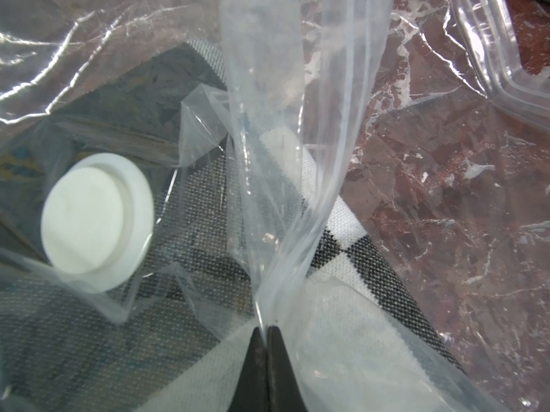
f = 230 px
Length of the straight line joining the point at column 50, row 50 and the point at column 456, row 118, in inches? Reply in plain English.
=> Straight-line distance, the point at column 50, row 50 to the point at column 456, row 118: 12.2 inches.
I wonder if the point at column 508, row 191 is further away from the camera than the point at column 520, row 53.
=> Nope.
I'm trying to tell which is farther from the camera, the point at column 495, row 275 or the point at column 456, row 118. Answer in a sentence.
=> Of the point at column 495, row 275 and the point at column 456, row 118, the one with the larger depth is the point at column 456, row 118.
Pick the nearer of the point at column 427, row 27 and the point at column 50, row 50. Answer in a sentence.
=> The nearer to the camera, of the point at column 427, row 27 and the point at column 50, row 50, is the point at column 50, row 50.
